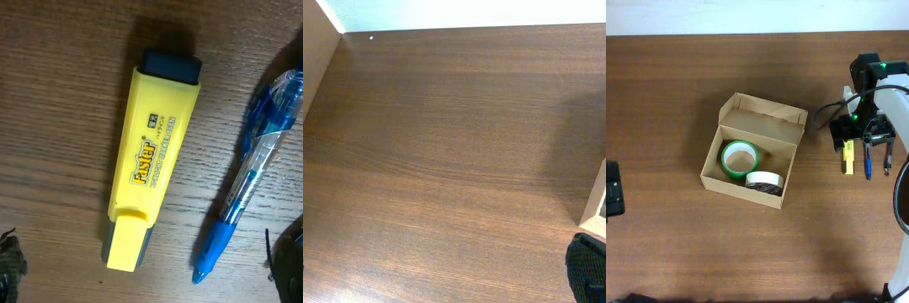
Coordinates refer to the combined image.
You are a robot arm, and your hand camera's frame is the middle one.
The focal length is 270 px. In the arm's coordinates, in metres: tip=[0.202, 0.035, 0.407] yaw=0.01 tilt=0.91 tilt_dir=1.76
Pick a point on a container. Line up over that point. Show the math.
Container: at (602, 194)
Spot straight below the gripper: (493, 273)
Error right in the picture ≈ 0.170 m
Error up in the picture ≈ 0.105 m
Picture right, in the arm's axes = (cos(yaw), sin(yaw)) = (cos(0.01), sin(0.01)) = (1.000, 0.010)
Picture up, in the arm's axes = (-sin(yaw), cos(yaw)) = (-0.010, 1.000)
Move = error right × picture right + error up × picture up = 0.170 × (1.000, 0.010) + 0.105 × (-0.010, 1.000) = (0.169, 0.107) m
Goal = tip + move = (0.202, 0.035) + (0.169, 0.107) = (0.371, 0.142) m
Length of the move = √(0.169² + 0.107²) = 0.200 m
Lined up before the move (within 0.02 m)? 0.200 ≥ 0.02, so no
